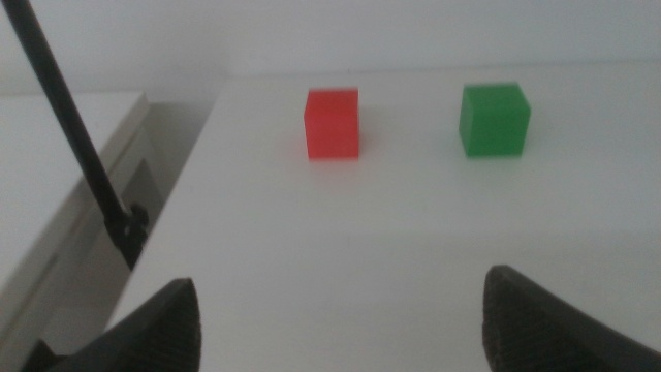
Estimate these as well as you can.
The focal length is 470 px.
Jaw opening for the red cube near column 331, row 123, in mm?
roughly 50 mm

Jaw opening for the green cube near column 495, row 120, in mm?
roughly 62 mm

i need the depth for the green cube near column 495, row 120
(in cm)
roughly 41.9 cm

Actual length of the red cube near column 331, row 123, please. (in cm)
roughly 7.2 cm

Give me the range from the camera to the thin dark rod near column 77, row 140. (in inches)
roughly 16.5 in

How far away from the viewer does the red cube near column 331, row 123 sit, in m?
roughly 0.428 m

